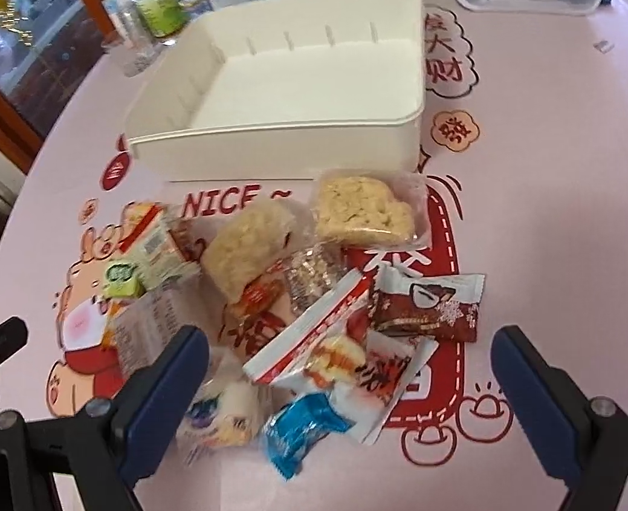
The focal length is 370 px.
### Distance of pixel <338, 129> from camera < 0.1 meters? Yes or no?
No

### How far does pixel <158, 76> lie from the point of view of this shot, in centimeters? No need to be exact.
39

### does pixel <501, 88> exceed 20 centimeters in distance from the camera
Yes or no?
Yes

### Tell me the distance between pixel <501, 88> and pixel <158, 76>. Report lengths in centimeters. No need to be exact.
41

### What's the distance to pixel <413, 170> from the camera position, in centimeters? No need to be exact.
32

